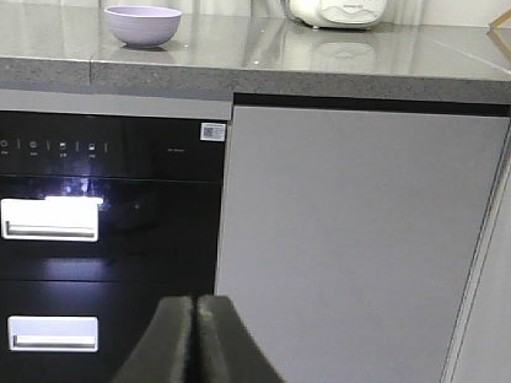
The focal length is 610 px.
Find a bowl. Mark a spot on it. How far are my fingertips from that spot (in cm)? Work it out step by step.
Where the fingertips would meet: at (196, 341), depth ≈ 12.0 cm
Bowl: at (136, 25), depth ≈ 99.1 cm
Forward = object depth - fingertip depth = 99.1 - 12.0 = 87.1 cm
Right of the fingertips ≈ -9.6 cm
Down from the fingertips ≈ -29.8 cm
Total distance = √(forward² + right² + down²) = √(87.1² + (-9.6)² + (-29.8)²) = 92.6 cm
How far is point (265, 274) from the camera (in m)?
1.10
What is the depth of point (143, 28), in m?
0.99
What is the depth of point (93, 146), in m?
1.00
